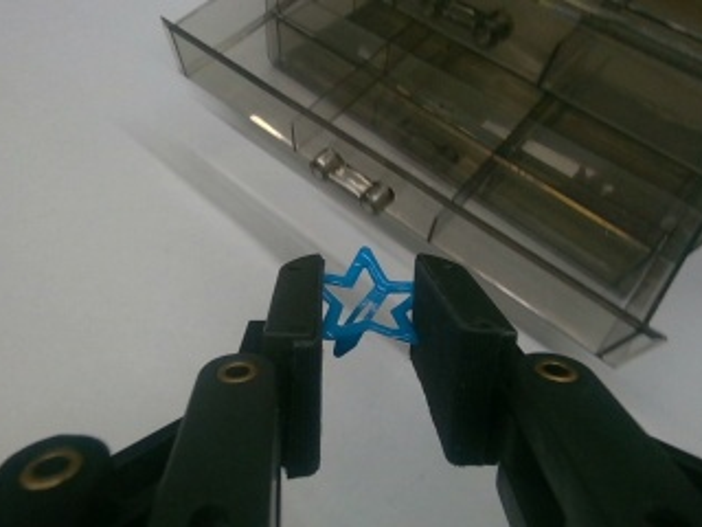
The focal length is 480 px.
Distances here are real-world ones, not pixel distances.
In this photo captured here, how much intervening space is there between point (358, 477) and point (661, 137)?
0.523 ft

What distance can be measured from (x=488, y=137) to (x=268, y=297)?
0.12 m

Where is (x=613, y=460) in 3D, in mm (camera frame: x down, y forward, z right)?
(21, 54, 28)

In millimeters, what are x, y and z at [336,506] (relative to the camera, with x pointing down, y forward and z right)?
(87, 170, -5)

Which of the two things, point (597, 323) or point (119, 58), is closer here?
point (597, 323)

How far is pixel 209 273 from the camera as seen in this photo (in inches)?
8.39

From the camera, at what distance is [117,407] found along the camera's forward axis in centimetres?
18.0

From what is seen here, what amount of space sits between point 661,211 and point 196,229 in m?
0.19

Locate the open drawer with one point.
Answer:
(424, 185)

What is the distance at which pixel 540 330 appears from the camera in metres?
0.21

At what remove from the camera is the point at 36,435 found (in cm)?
17.1

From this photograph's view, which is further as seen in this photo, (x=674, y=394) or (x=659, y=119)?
(x=674, y=394)

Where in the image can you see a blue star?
[369, 308]

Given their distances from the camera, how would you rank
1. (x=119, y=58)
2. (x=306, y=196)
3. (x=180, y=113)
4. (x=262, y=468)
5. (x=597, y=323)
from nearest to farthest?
(x=262, y=468) → (x=597, y=323) → (x=306, y=196) → (x=180, y=113) → (x=119, y=58)

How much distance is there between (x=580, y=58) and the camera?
17.0cm

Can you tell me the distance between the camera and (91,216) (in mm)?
223

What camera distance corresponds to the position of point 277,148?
0.26 metres

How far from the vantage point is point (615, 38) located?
0.16 meters

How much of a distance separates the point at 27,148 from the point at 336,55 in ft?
0.56
